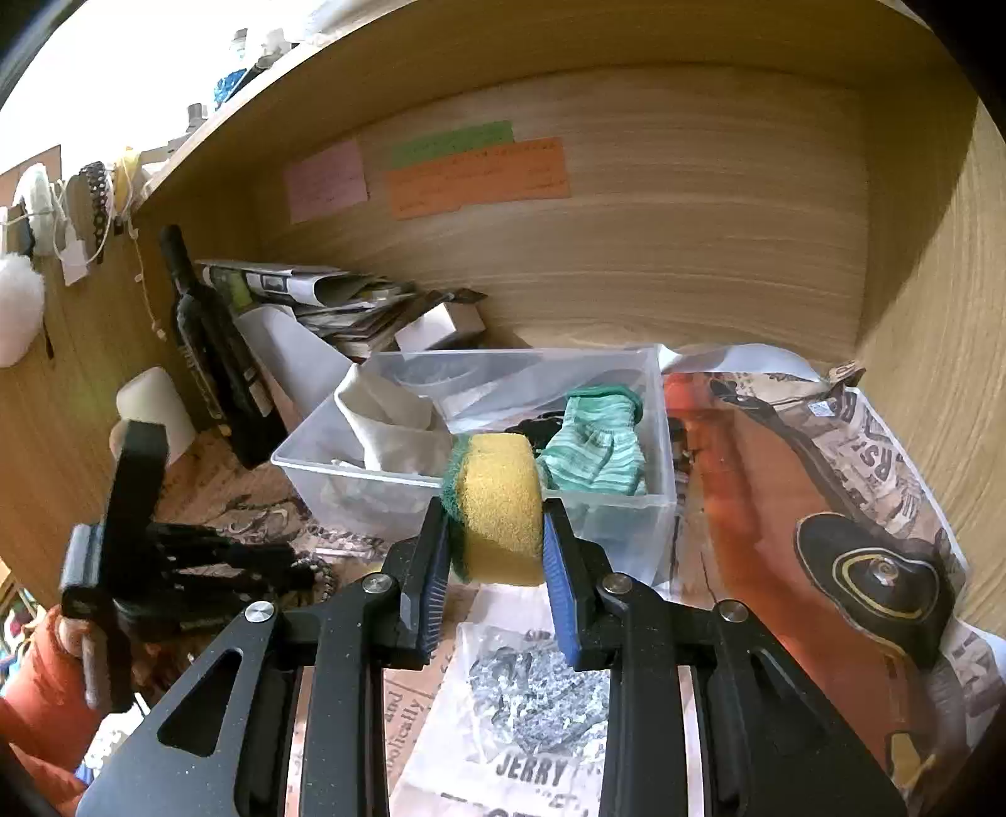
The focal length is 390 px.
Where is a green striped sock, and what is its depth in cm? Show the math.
Location: (595, 447)
Edges: (548, 442), (639, 440)
Size in the image = √((639 − 548)² + (442 − 440)²) = 91 px
Real size ≈ 5.6 cm
Depth = focal length × real size / size in the image = 390 × 5.6 / 91 = 24.0 cm
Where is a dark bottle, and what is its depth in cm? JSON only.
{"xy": [214, 352], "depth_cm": 32.1}
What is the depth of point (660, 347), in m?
0.372
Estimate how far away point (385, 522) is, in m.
0.242
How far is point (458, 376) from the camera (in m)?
0.363
